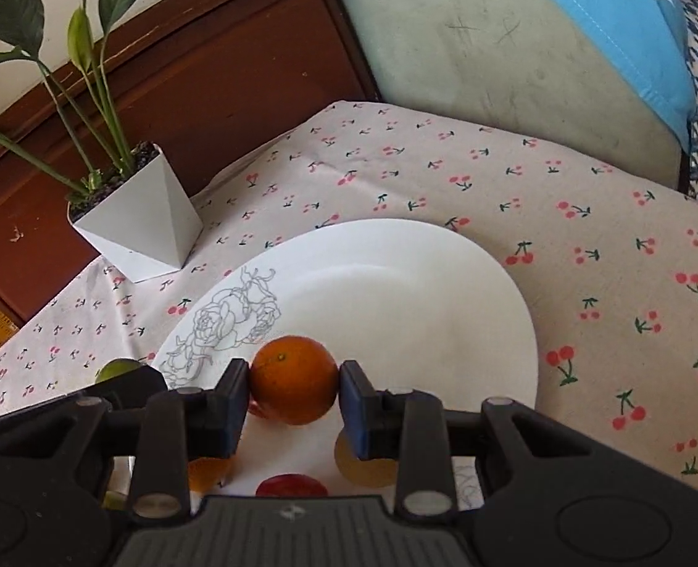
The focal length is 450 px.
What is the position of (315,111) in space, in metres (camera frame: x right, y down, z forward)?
(-0.031, -0.172, 0.440)

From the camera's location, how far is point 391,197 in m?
0.293

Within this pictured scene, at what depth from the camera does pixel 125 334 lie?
0.300 metres

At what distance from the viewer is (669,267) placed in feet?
0.583

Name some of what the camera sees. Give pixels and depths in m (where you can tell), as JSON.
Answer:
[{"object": "red fruit", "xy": [289, 484], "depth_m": 0.160}, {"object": "plate", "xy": [408, 291], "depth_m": 0.228}, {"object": "pale yellow fruit", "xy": [362, 465]}]

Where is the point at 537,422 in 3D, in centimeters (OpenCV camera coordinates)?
(3.7, 2.7, 8.2)

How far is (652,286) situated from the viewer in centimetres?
17.6

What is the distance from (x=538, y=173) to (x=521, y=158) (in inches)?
0.77

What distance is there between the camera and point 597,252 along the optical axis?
0.201 metres

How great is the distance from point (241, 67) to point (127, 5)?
0.130 metres

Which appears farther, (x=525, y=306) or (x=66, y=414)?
(x=525, y=306)

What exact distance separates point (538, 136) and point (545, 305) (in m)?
0.188

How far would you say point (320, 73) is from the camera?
1.384ft

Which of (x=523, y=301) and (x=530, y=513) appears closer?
(x=530, y=513)

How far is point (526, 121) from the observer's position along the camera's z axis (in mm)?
325

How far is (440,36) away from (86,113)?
0.997 feet

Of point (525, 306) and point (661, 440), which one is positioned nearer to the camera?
point (661, 440)

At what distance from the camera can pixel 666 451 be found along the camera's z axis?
0.436ft
